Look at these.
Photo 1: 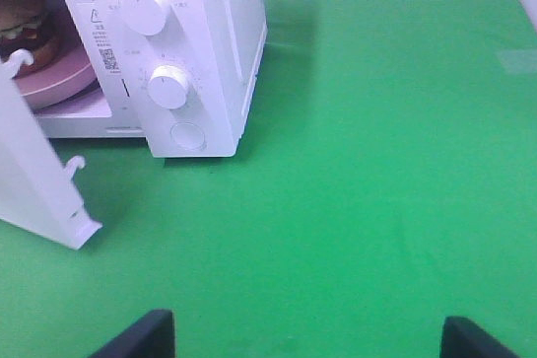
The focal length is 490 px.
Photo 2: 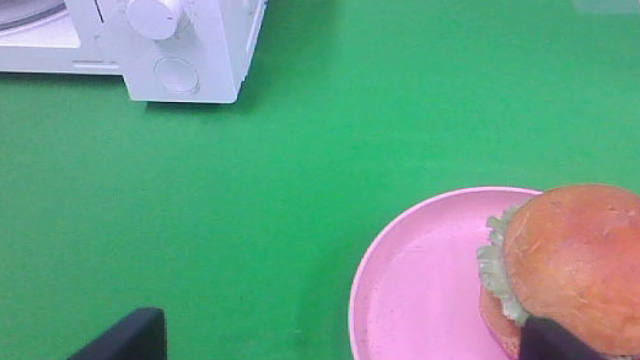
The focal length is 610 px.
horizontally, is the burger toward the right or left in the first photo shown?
left
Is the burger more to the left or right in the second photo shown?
right
